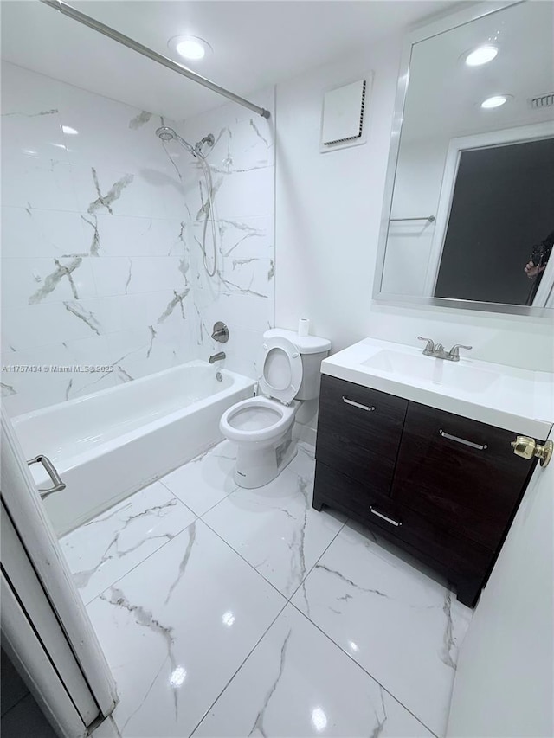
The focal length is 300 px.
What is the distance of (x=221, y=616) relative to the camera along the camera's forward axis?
1161mm

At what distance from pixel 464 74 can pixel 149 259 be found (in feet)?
6.71

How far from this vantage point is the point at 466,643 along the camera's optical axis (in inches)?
40.1

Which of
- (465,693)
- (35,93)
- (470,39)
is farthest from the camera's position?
(35,93)

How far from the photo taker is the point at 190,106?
1922 mm

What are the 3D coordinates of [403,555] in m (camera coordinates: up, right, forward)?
(-0.88, 0.59, 1.40)

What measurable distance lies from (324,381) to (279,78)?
162cm

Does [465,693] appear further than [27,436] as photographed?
No

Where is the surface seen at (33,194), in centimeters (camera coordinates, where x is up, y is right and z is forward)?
(99, -138, 169)

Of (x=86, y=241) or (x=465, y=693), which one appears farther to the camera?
(x=86, y=241)

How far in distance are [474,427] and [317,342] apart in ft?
3.20

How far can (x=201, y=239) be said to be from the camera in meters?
2.34

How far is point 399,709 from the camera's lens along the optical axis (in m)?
0.94

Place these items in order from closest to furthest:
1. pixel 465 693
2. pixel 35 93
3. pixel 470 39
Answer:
pixel 465 693, pixel 470 39, pixel 35 93

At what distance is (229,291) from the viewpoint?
228cm

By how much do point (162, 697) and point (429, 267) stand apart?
194 cm

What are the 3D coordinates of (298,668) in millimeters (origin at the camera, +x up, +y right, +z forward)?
(-1027, 73, 1021)

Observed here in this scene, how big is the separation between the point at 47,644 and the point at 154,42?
2204mm

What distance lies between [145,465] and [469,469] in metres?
1.61

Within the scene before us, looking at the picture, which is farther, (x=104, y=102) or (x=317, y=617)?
(x=104, y=102)

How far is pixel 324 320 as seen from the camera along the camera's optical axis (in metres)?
1.84

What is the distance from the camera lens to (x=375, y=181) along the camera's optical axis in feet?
4.78

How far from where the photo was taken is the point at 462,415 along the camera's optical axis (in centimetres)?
100
